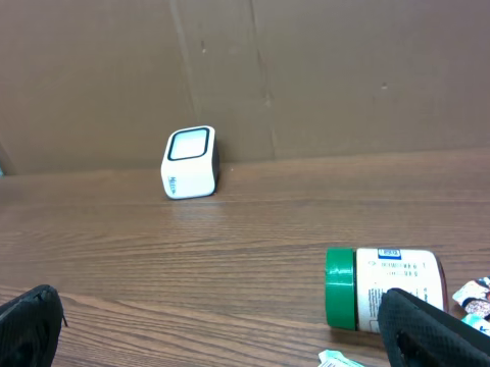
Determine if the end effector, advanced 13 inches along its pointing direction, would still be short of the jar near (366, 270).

No

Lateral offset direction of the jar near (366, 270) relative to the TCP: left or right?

right

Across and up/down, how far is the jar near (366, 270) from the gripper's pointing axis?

Right by 4.4 inches, down by 3.9 inches

